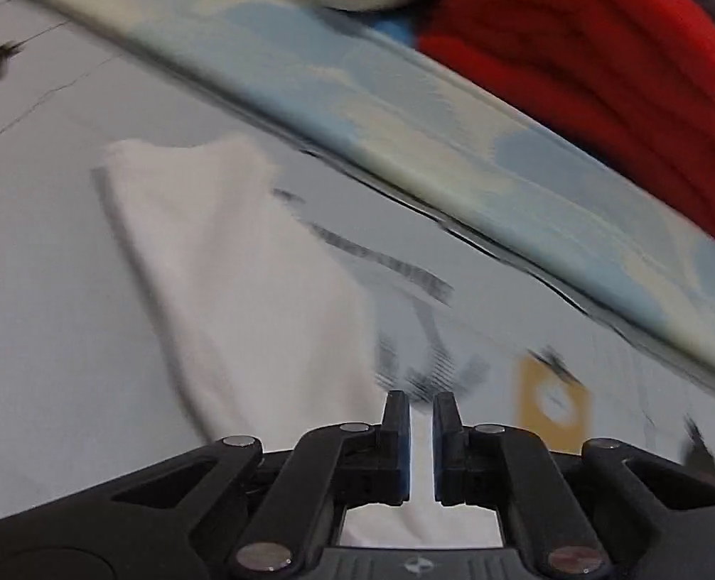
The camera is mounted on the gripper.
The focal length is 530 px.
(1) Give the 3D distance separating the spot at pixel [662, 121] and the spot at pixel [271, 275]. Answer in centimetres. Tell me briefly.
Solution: Just about 51.5 centimetres.
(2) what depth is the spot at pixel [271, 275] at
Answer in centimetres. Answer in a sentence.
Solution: It's 28.5 centimetres away.
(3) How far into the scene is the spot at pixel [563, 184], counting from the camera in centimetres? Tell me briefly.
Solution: 51.0 centimetres or so.
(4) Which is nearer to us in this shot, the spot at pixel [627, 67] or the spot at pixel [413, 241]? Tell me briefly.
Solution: Going with the spot at pixel [413, 241].
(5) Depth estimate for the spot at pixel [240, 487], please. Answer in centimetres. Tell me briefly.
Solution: Estimated at 8.5 centimetres.
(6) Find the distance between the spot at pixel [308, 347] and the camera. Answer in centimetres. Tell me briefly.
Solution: Somewhere near 26.8 centimetres.
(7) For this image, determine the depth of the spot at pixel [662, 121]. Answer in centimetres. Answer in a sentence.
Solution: Its depth is about 53.4 centimetres.
